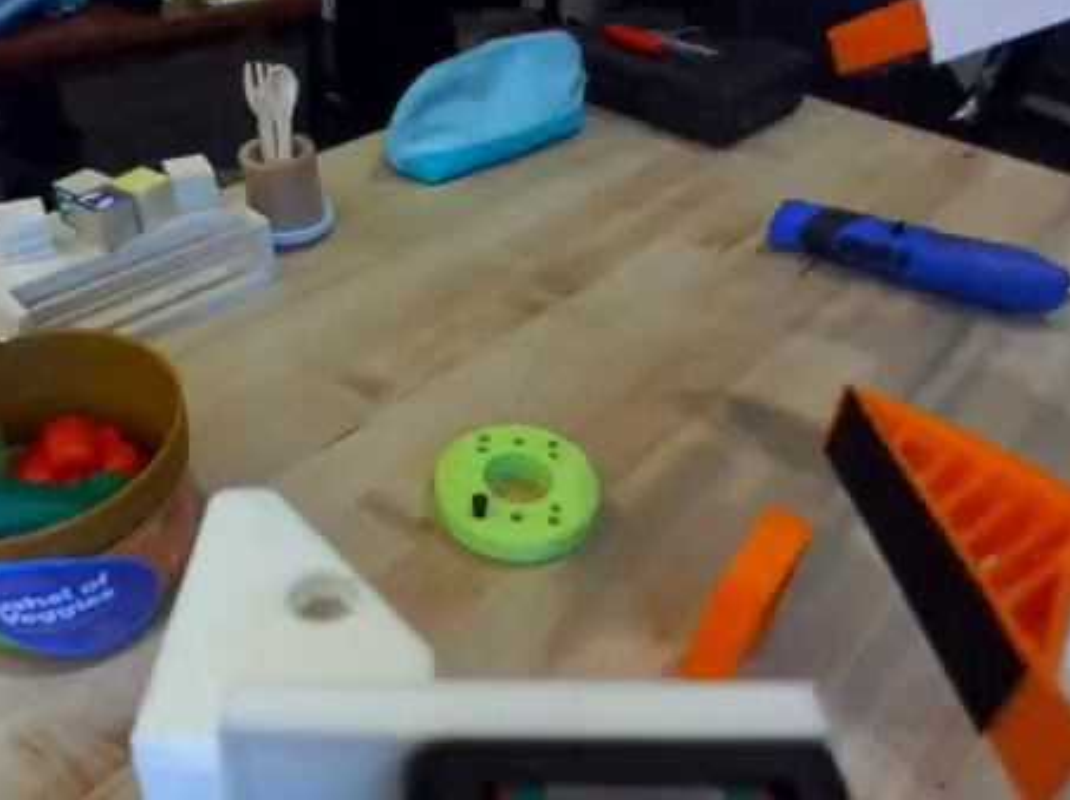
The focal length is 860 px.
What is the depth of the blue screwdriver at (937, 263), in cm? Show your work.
Actual span ≈ 4.2 cm
Edges: (931, 292), (945, 235)
Apparent span = √((945 - 931)² + (292 - 235)²) = 59 px
Depth = focal length × actual span / apparent span = 860 × 4.2 / 59 = 61.2 cm
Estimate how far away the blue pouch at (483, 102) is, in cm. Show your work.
Actual span ≈ 9.9 cm
Edges: (465, 53), (504, 159)
Apparent span = √((504 - 465)² + (159 - 53)²) = 113 px
Depth = focal length × actual span / apparent span = 860 × 9.9 / 113 = 75.3 cm
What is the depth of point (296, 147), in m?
0.677
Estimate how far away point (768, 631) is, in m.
0.411
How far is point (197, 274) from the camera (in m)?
0.602
